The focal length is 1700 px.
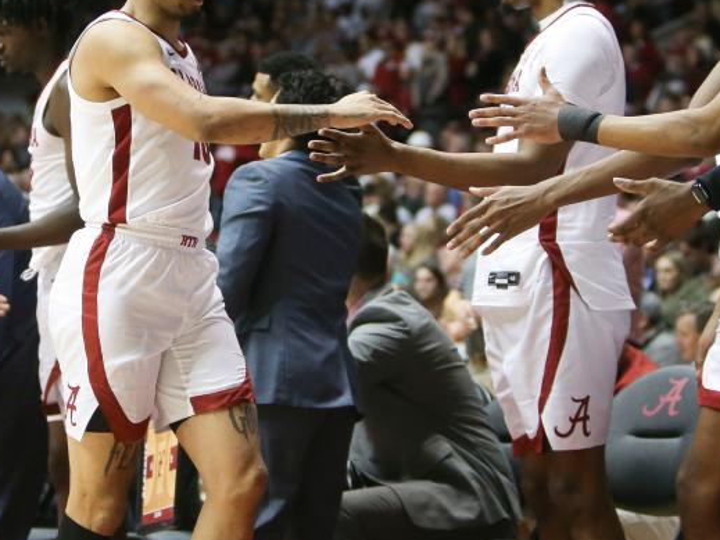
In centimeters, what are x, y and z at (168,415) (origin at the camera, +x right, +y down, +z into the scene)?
(-52, 39, 458)

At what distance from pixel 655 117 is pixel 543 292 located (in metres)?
1.14

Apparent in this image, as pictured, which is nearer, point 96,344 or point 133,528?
point 96,344

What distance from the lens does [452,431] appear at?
19.3 feet

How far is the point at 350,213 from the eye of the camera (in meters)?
5.44

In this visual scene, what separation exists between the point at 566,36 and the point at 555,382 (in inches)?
39.1

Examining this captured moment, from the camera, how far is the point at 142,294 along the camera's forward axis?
14.8 ft

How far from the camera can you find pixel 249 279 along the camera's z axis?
17.4ft

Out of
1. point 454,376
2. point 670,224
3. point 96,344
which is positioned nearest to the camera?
point 670,224

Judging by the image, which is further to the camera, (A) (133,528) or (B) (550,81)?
(A) (133,528)

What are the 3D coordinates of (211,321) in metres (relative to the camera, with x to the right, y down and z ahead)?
(-0.41, 0.14, 4.64)

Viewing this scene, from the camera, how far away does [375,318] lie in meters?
5.84

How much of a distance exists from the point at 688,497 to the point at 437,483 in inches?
49.2

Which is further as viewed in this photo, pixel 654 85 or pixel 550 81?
pixel 654 85

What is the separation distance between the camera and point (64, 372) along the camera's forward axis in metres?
4.61

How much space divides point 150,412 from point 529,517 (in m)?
2.74

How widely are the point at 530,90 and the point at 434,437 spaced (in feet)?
4.80

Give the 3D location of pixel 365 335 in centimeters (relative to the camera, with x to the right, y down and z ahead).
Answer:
(2, 22, 578)

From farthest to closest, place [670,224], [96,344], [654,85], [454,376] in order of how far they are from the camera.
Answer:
[654,85] > [454,376] > [96,344] > [670,224]

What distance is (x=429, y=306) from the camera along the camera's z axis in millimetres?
8934

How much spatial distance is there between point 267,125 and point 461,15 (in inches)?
554

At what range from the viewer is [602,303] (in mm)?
4868

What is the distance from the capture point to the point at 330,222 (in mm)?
5364
